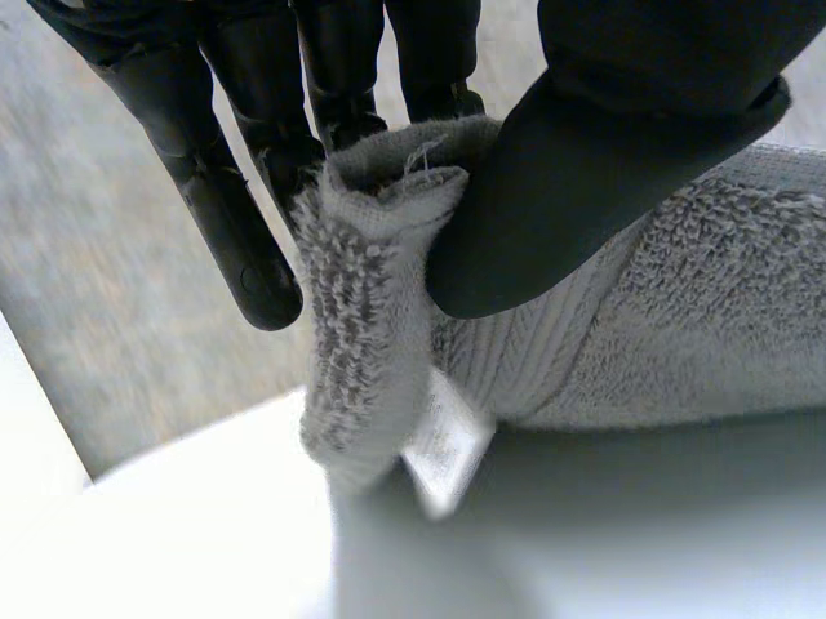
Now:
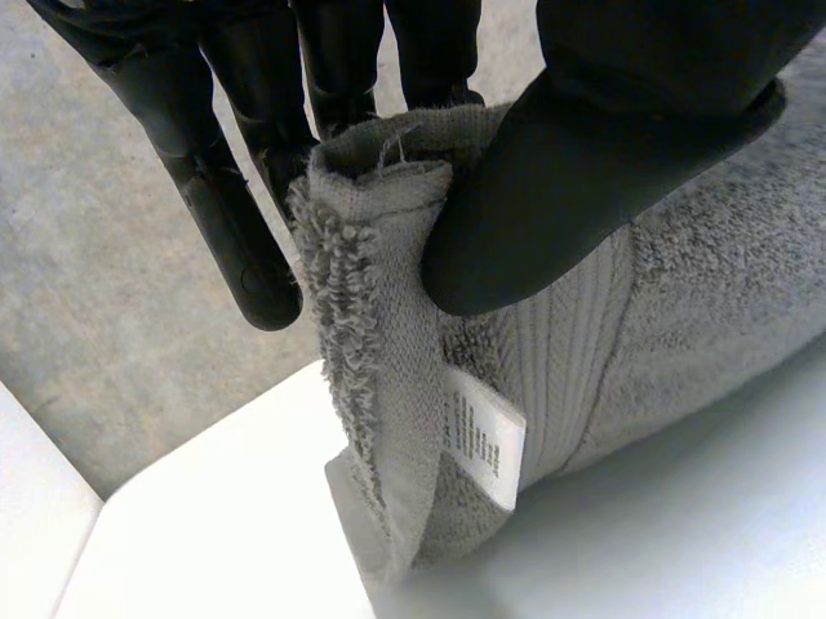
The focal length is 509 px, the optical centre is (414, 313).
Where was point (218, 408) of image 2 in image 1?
[238, 400]
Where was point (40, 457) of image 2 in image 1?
[29, 419]
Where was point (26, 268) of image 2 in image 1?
[58, 209]
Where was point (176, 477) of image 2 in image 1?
[168, 472]
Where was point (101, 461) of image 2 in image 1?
[100, 436]
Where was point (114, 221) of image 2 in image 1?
[158, 170]
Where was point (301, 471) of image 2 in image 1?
[296, 498]
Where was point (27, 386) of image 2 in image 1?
[38, 338]
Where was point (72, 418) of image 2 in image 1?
[79, 382]
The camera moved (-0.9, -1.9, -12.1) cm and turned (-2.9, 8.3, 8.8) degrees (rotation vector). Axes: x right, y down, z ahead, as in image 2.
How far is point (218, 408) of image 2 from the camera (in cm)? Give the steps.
Same point in image 1: (238, 400)
Lens distortion: small
Corrected for the turn = (238, 400) rotated by (2.9, -8.3, -8.8) degrees = (167, 411)
Shift in x = 167 - 218 = -51 px
Pixels from centre = 167 - 414 = -247 px
Depth = (focal length * move right - pixels from centre * move ahead) / shift = (509 * (-0.9) - (-247) * (-12.1)) / (-51) = (-458.1 - 2988.7) / (-51) = -3446.8 / (-51) = 67.6 cm
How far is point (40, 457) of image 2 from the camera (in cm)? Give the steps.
Same point in image 1: (29, 419)
Lens distortion: small
Corrected for the turn = (29, 419) rotated by (2.9, -8.3, -8.8) degrees = (-73, 475)
Shift in x = -73 - 40 = -113 px
Pixels from centre = -73 - 414 = -487 px
Depth = (focal length * move right - pixels from centre * move ahead) / shift = (509 * (-0.9) - (-487) * (-12.1)) / (-113) = (-458.1 - 5892.7) / (-113) = -6350.8 / (-113) = 56.2 cm
